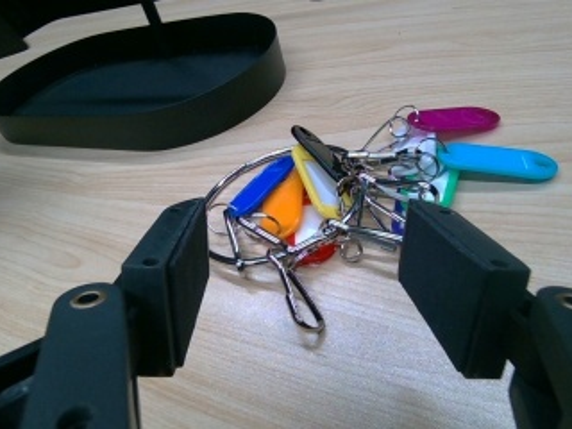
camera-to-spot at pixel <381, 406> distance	4.7 inches
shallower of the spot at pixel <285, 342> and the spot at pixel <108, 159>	the spot at pixel <285, 342>
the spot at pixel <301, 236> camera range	6.7 inches
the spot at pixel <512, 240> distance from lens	5.9 inches
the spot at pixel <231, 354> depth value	5.6 inches
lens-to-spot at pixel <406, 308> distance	5.5 inches
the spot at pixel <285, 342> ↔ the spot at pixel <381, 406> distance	1.5 inches
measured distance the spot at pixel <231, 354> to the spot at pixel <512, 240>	4.5 inches
